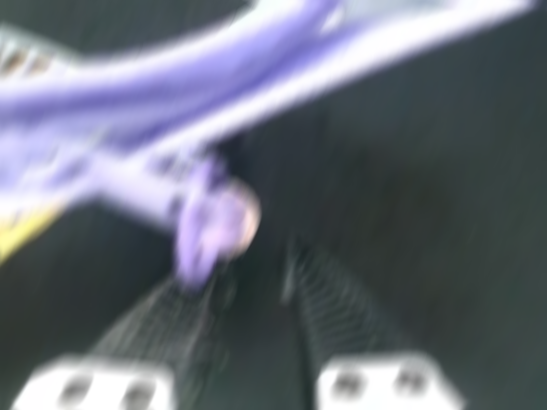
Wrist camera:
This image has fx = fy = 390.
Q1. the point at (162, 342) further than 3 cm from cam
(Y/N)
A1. Y

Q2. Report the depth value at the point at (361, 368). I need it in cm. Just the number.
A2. 8.3

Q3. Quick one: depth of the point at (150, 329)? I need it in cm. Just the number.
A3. 8.1

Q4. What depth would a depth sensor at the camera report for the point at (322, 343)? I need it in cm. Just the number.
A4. 9.4

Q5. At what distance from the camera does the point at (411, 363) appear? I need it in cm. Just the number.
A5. 8.4

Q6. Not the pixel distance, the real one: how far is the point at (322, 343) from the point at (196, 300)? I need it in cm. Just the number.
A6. 3.2

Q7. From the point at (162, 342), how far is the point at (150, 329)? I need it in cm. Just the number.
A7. 0.5

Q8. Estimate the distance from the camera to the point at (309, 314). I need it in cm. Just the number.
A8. 10.3

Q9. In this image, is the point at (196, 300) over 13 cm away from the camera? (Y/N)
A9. N

